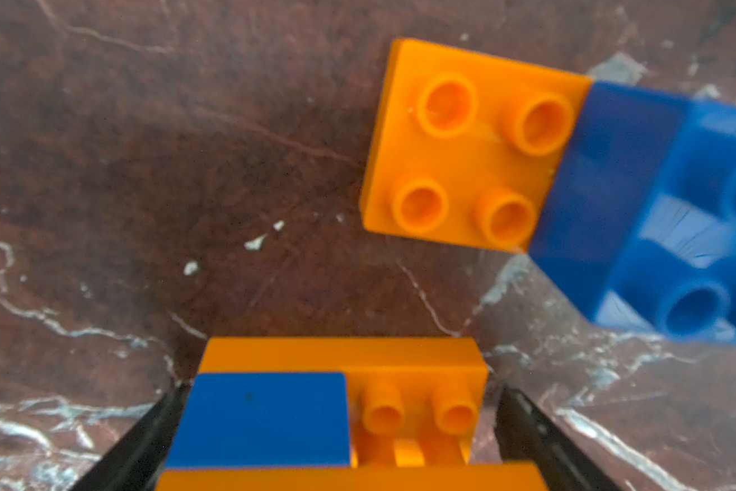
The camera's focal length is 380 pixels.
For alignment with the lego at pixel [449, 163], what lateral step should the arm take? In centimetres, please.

I'd say 1.8 cm to the right.

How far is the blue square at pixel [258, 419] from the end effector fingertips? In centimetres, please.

3.1 cm.

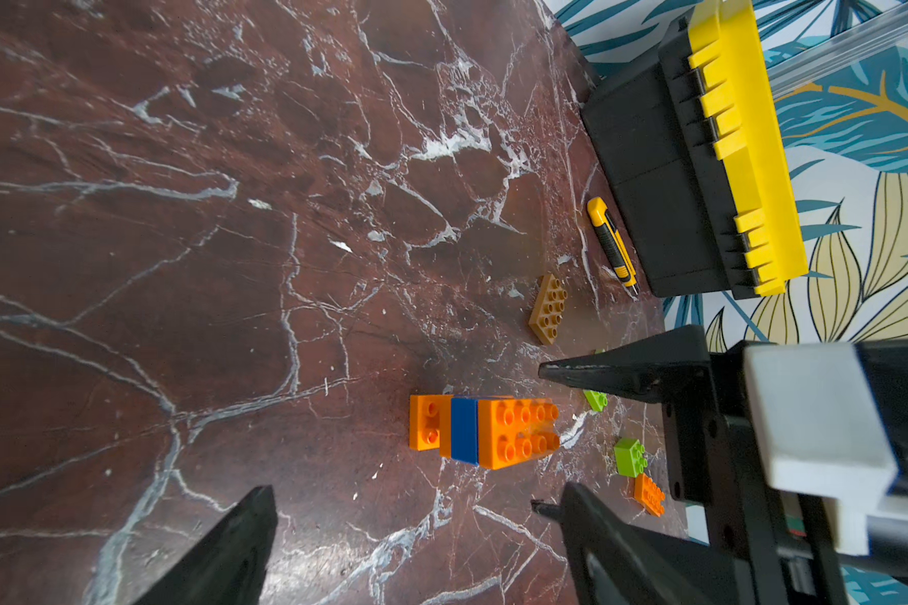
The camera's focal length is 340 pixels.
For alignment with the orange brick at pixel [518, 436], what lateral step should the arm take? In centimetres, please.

I'd say 5.6 cm to the right.

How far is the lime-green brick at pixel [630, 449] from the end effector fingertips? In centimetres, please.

41.1 cm.

